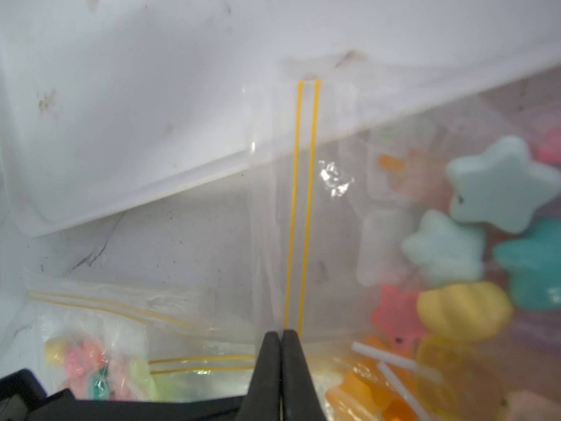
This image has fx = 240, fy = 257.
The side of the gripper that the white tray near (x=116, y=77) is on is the left.
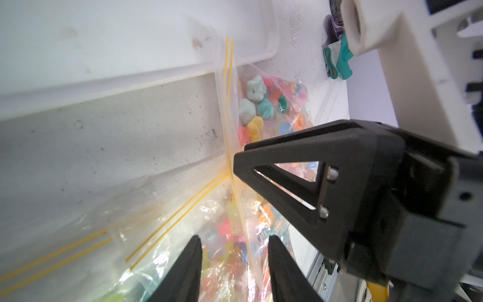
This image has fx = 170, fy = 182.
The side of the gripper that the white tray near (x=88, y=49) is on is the left.
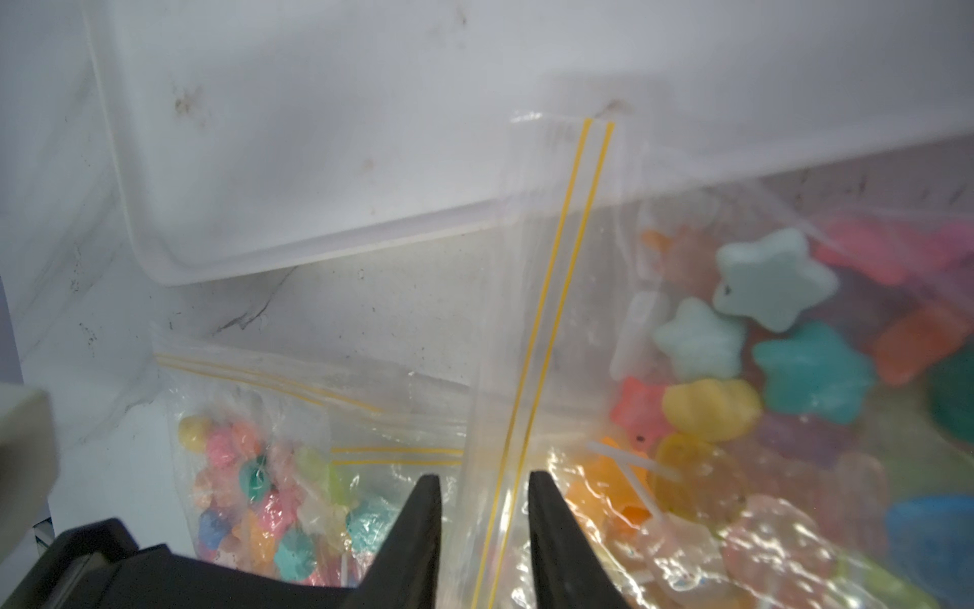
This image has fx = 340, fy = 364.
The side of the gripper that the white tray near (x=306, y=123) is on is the left.
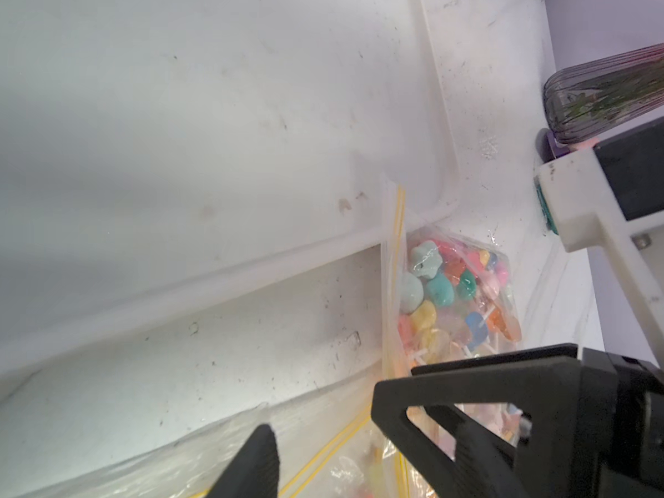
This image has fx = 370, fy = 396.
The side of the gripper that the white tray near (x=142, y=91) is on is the left.
